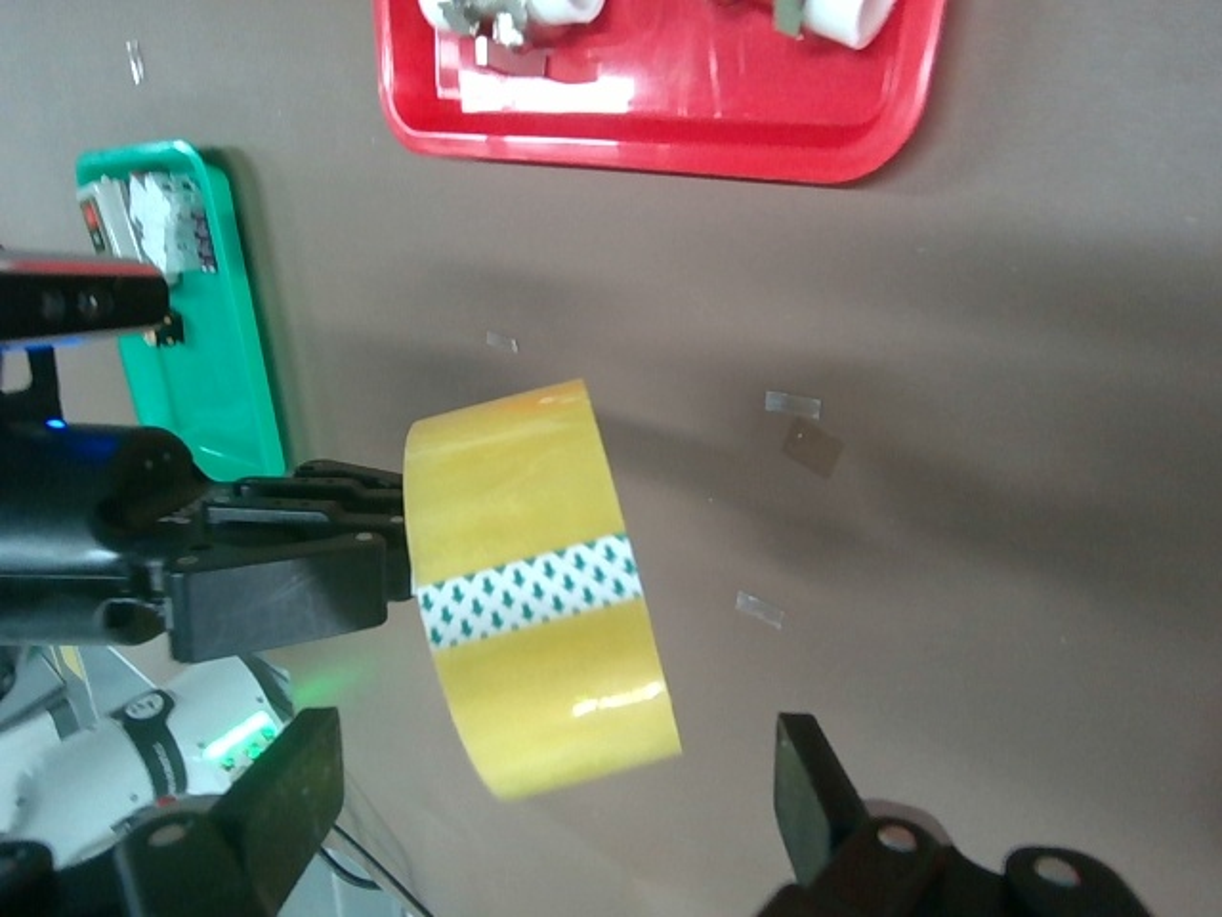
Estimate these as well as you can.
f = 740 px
1. Would cropping away the right half of this picture keep the part of the green tray at pixel [205, 390] in view?
yes
2. If you covered the left half of this photo with your hand, would most of the green tray at pixel [205, 390] still be visible?
no
